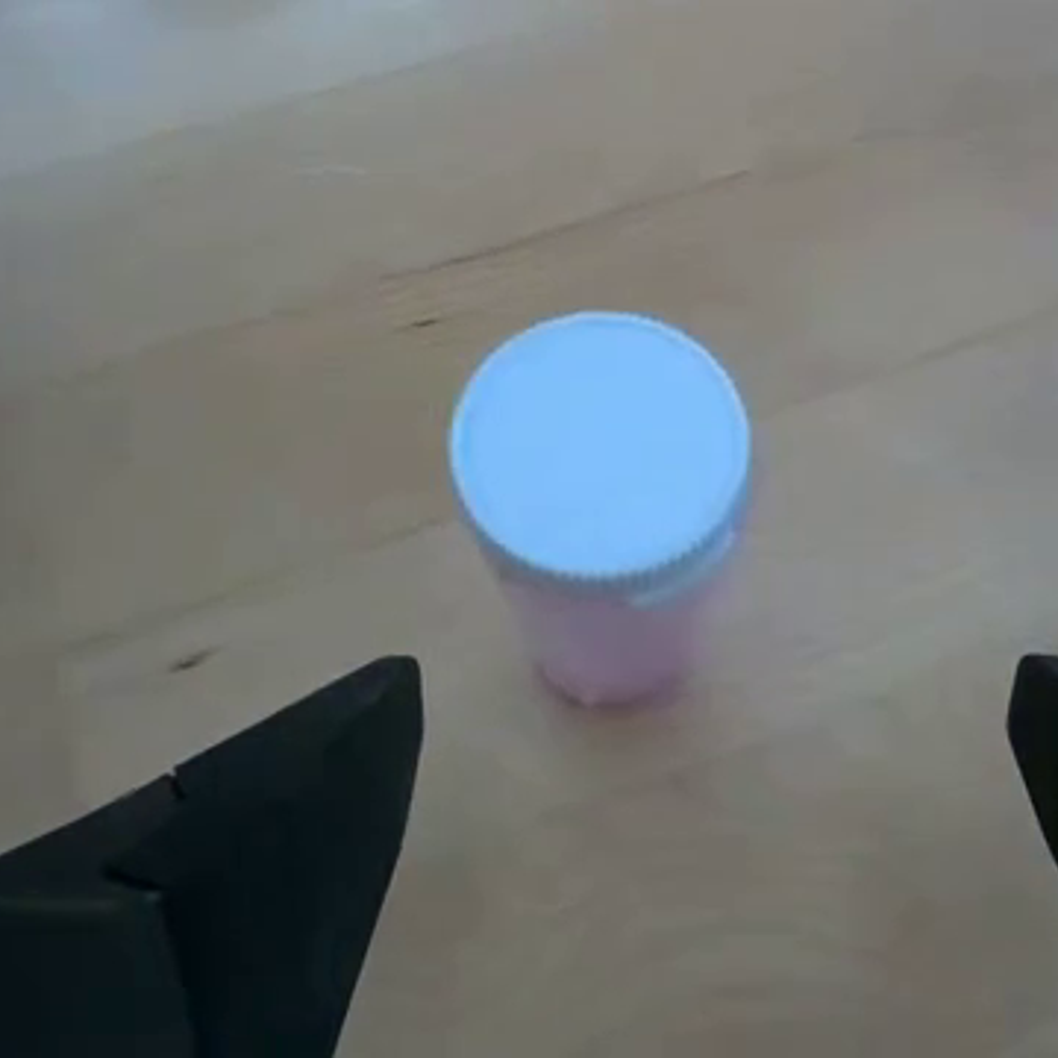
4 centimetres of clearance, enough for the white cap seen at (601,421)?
yep
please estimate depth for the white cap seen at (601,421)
It's roughly 8.4 centimetres from the lens.
